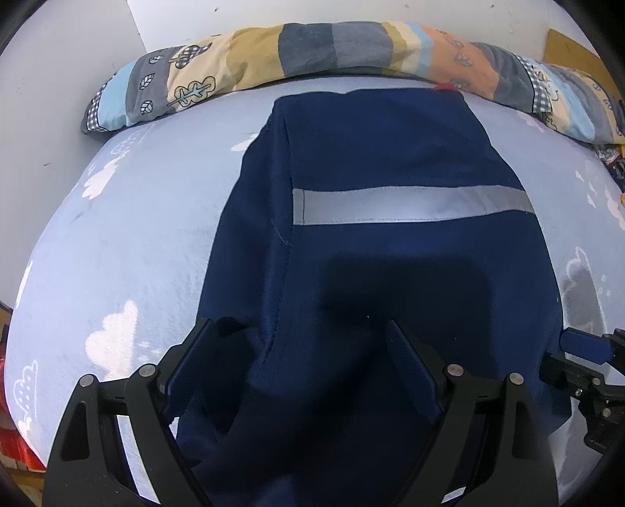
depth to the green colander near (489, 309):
Not visible.
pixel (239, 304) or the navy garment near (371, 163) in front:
Pixel (239, 304).
